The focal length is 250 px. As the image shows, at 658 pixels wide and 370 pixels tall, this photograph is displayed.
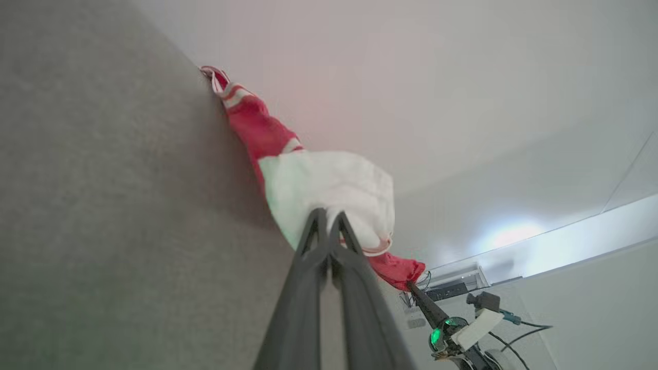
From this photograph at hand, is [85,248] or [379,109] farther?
[379,109]

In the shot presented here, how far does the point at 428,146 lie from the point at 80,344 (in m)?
0.63

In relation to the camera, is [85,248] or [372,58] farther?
[372,58]

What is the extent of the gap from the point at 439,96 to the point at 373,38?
18.9cm

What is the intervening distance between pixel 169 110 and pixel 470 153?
635mm

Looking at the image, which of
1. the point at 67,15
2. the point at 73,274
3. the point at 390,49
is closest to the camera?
the point at 73,274

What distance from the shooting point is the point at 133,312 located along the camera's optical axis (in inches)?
4.70

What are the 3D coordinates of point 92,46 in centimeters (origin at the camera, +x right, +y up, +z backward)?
(-16.4, 8.9, -16.9)

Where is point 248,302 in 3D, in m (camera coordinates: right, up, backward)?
(-0.057, -0.091, -0.180)

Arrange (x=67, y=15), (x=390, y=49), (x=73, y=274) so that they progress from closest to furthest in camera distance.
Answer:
(x=73, y=274)
(x=67, y=15)
(x=390, y=49)

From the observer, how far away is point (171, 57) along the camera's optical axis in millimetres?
247

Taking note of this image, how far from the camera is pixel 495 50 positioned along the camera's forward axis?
1.455 ft

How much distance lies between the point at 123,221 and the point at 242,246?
3.34 inches

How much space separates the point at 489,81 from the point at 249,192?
0.50m

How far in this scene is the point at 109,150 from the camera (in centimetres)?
14.6

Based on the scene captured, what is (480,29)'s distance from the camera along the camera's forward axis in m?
0.42

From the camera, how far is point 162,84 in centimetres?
21.4

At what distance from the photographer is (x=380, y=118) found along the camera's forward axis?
537mm

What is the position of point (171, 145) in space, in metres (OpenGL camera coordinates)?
(-0.117, 0.022, -0.189)

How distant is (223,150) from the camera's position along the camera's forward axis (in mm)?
242

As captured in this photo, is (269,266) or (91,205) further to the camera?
(269,266)

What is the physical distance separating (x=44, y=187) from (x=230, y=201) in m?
0.12

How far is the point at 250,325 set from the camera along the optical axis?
0.17 metres
